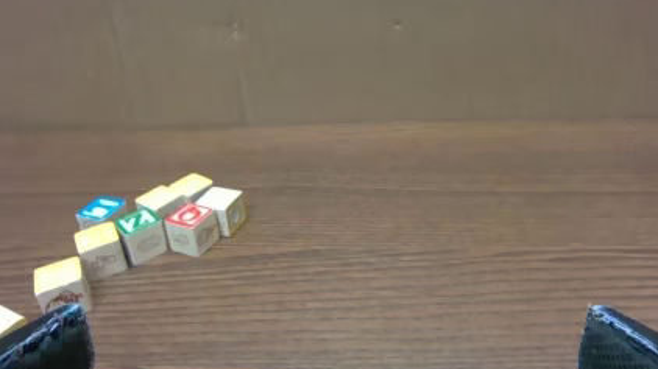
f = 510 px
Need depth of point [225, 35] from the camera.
Point [225, 35] appears at a camera distance of 591 millimeters.

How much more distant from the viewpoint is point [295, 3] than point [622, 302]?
Depth-wise, point [295, 3] exceeds point [622, 302] by 221 millimeters.

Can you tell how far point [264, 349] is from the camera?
Seen from the camera, point [264, 349] lies at a depth of 329 millimeters.

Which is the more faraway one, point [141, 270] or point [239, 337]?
Of point [141, 270] and point [239, 337], the one with the larger depth is point [141, 270].

